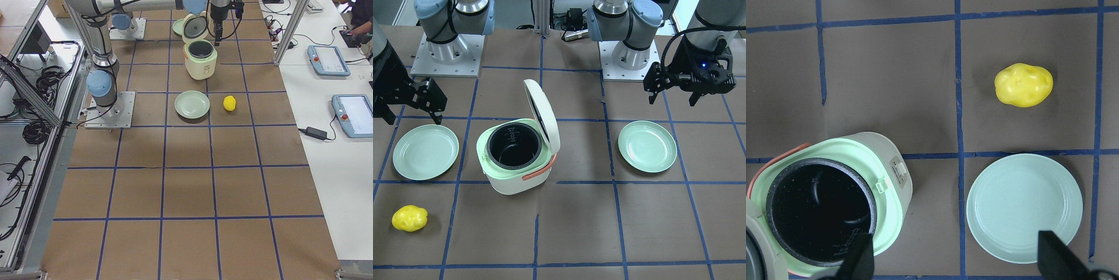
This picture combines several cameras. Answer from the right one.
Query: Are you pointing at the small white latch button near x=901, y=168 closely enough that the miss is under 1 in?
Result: No
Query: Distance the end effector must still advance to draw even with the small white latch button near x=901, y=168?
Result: Close to 26.0 cm.
